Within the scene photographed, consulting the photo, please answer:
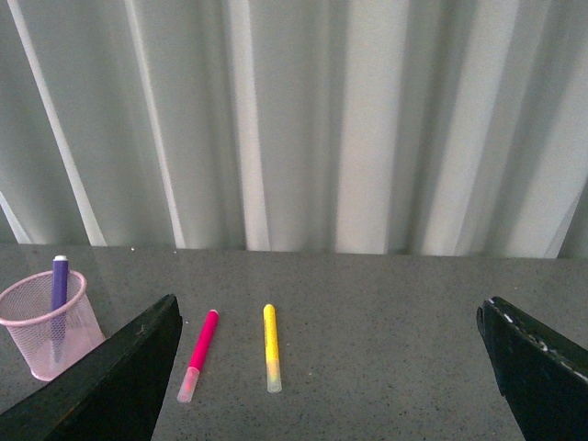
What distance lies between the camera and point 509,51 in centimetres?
47.4

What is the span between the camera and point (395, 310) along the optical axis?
52.0 centimetres

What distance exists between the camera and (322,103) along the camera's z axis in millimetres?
577

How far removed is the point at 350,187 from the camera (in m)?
0.611

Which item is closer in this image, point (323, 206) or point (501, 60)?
point (501, 60)

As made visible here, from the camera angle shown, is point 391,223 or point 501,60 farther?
point 391,223

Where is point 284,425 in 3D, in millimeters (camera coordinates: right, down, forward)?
(-10, 205, 370)

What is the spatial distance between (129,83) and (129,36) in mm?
75

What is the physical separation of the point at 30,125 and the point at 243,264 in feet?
1.398

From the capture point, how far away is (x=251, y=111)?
536 millimetres

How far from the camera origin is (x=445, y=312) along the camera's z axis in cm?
51.3

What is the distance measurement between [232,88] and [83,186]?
0.986ft

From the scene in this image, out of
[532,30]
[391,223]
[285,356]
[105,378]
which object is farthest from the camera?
[391,223]

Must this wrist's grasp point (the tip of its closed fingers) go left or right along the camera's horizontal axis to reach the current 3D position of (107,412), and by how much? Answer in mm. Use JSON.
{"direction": "left", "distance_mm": 44}

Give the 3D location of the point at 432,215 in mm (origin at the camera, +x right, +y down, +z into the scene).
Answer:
(239, -17, 632)

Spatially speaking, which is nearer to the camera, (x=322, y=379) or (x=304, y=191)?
(x=322, y=379)

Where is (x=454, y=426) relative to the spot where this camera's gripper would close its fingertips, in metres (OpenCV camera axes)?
(0.153, 0.181, 0.265)

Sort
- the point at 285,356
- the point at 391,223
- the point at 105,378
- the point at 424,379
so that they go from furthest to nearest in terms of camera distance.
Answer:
the point at 391,223
the point at 285,356
the point at 424,379
the point at 105,378

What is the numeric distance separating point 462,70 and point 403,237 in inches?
11.92

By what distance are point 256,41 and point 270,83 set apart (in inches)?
2.25

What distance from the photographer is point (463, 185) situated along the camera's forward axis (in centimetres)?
57.9

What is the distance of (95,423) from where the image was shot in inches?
2.59

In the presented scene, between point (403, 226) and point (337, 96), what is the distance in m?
0.270

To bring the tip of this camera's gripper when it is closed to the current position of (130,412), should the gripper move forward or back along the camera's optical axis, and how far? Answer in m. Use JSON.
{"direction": "back", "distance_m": 0.024}

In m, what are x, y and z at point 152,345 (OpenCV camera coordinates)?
(-0.033, 0.028, 0.083)

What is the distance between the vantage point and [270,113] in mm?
541

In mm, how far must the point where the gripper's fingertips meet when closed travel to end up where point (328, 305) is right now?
443
